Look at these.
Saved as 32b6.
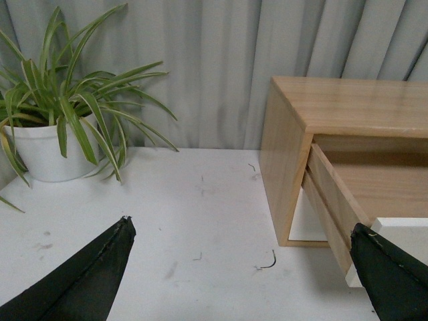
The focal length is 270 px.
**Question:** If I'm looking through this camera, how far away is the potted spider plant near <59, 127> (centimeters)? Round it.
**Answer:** 41 cm

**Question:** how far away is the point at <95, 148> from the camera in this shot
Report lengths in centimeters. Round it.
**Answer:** 55 cm

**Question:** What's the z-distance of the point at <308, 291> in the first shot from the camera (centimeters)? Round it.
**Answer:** 35 cm

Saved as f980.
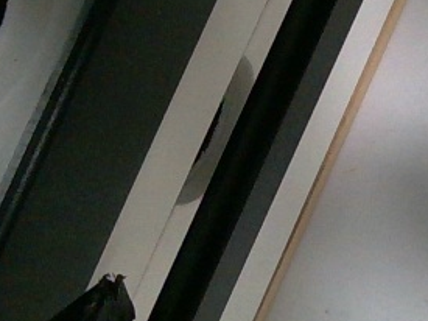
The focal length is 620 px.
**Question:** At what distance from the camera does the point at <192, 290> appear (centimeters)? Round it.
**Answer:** 10 cm

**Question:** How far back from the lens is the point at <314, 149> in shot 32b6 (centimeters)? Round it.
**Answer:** 32 cm

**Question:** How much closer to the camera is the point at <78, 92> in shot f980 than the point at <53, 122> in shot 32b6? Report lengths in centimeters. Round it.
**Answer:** 37 cm

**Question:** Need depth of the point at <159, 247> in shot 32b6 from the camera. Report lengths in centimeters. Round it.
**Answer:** 41 cm

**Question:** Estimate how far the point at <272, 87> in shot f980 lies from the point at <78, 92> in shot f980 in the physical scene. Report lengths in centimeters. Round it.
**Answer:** 3 cm

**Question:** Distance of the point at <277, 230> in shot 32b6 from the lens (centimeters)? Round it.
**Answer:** 43 cm

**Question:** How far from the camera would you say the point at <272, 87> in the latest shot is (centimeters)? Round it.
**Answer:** 10 cm

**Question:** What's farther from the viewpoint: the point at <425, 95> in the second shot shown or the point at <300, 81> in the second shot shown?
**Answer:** The point at <425, 95> in the second shot shown

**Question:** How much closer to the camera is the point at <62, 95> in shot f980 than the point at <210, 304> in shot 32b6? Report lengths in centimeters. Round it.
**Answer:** 23 cm

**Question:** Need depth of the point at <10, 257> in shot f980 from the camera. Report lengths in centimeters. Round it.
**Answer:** 10 cm

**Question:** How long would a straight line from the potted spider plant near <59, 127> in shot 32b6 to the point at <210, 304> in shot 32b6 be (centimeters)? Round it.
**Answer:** 34 cm

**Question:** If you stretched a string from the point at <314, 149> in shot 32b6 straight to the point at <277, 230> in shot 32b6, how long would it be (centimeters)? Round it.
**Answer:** 17 cm

